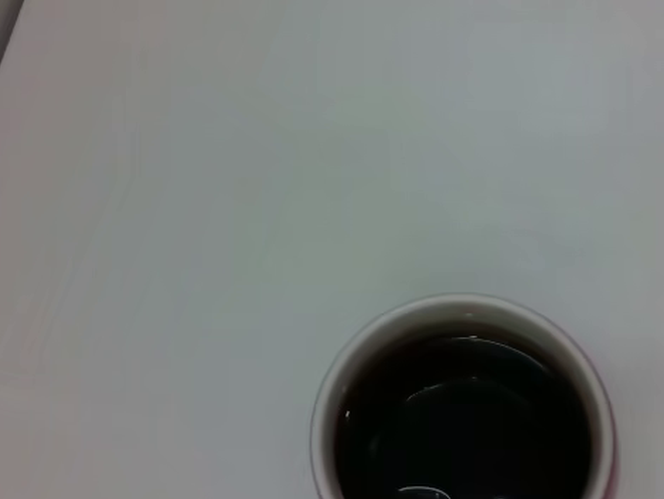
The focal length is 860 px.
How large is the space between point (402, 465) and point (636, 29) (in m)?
0.202

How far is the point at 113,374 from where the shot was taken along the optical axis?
0.346 m

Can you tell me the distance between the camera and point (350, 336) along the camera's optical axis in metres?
0.337

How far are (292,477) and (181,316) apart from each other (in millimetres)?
79

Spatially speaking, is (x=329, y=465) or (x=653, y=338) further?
(x=653, y=338)

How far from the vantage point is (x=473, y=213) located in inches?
13.62

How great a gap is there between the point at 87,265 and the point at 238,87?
10.4 cm

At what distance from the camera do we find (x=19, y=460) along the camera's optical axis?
0.341m

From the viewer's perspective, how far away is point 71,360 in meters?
0.352

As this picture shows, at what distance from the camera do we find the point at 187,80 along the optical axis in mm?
391

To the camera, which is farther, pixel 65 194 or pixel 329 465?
pixel 65 194

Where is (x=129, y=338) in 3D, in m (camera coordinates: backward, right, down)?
(-0.351, -0.083, 0.037)

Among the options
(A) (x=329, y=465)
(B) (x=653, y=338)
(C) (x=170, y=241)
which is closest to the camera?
(A) (x=329, y=465)

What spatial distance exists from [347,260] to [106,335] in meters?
0.104

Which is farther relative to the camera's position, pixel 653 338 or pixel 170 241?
pixel 170 241

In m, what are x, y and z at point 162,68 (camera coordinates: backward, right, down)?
(-0.395, -0.078, -0.084)

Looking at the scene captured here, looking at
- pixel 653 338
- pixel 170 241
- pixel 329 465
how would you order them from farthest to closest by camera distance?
pixel 170 241
pixel 653 338
pixel 329 465

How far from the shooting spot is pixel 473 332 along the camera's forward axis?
10.40 inches

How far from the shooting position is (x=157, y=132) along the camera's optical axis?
0.384 m

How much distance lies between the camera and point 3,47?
0.423 meters

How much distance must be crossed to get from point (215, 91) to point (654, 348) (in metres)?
0.209

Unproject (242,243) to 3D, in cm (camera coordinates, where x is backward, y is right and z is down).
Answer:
(-35.8, -3.7, -0.3)

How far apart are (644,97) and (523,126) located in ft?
0.156
